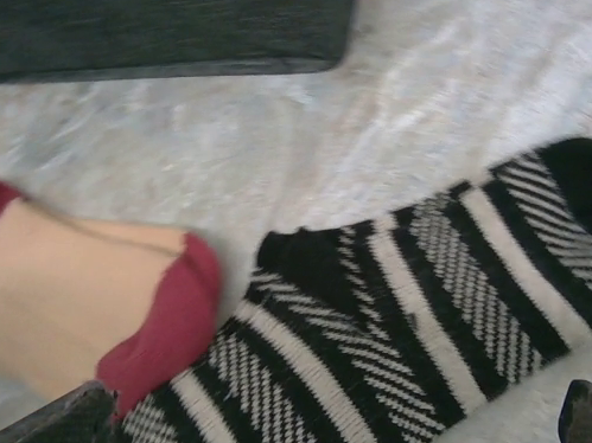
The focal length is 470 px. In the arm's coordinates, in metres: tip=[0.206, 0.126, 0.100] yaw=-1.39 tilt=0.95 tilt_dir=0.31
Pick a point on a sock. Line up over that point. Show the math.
Sock: at (375, 329)
Going straight down, the gripper lands at: (378, 441)
Error right in the image ≈ 0.001 m
Error up in the image ≈ 0.043 m
Image right, in the arm's axes = (cos(yaw), sin(yaw)) = (cos(-1.39), sin(-1.39)) = (0.180, -0.984)
Image up, in the arm's axes = (-sin(yaw), cos(yaw)) = (0.984, 0.180)
Move = error right × image right + error up × image up = 0.001 × (0.180, -0.984) + 0.043 × (0.984, 0.180) = (0.042, 0.007) m
Target = tip + move = (0.206, 0.126) + (0.042, 0.007) = (0.248, 0.133) m
Distance to move = √(0.042² + 0.007²) = 0.043 m
Lined up before the move (within 0.02 m)? 0.043 ≥ 0.02, so no
